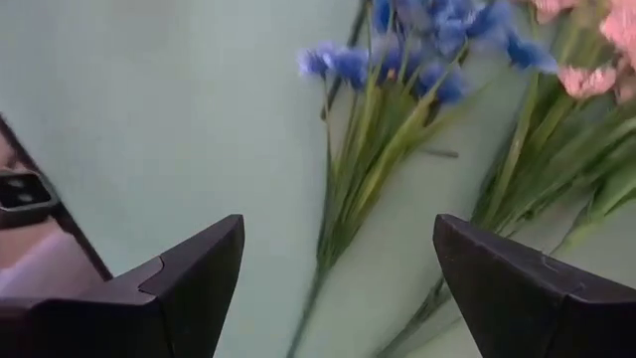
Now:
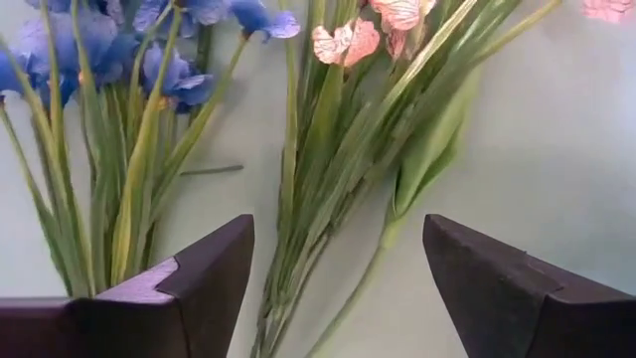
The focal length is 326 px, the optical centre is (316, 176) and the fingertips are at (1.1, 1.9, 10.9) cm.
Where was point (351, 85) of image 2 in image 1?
[576, 111]
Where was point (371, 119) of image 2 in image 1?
[594, 141]
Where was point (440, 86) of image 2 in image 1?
out of view
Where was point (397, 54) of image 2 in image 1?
[624, 96]
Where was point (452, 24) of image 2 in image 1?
out of view
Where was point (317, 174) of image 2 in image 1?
[536, 169]
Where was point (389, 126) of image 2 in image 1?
[608, 150]
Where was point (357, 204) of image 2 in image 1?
[559, 201]
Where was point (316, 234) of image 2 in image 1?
[516, 215]
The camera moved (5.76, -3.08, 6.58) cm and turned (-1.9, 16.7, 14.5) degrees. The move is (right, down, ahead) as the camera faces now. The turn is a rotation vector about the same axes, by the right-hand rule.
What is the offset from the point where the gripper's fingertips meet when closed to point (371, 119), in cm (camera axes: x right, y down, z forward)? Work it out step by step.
Match in image 1: (594, 141)
Lens distortion: small
Without the rotation = (594, 141) rotated by (1.9, -16.7, -14.5) degrees = (446, 90)
Parallax in x = 446 - 371 = 75 px
Pixels from centre = 446 - 316 = 130 px
Depth = (focal length · move right - pixels from centre · move ahead) / parallax = (326 · 5.76 - 130 · 6.58) / 75 = (1877.76 - 855.4) / 75 = 1022.36 / 75 = 13.6 cm
Right of the camera = (x - centre x) · depth / focal length = (371 - 316) · 13.6 / 326 = 2.3 cm
Down from the camera = (y - centre y) · depth / focal length = (119 - 176) · 13.6 / 326 = -2.4 cm
From the fingertips = (right, down, depth) - fingertips = (2.3, -2.4, 13.6) - (1.1, 1.9, 10.9) = (1.2, -4.3, 2.7) cm
Is that point where the fingertips would close? no
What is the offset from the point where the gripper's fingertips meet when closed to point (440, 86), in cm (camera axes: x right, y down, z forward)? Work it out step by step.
Match in image 1: out of view, so can't triangulate
Estimated depth ≈ 13.2 cm
Right of the camera = (x - centre x) · depth / focal length = (440 - 316) · 13.2 / 326 = 5.0 cm
Down from the camera = (y - centre y) · depth / focal length = (86 - 176) · 13.2 / 326 = -3.6 cm
From the fingertips = (right, down, depth) - fingertips = (5.0, -3.6, 13.2) - (1.1, 1.9, 10.9) = (3.9, -5.5, 2.3) cm
Is that point where the fingertips would close? no
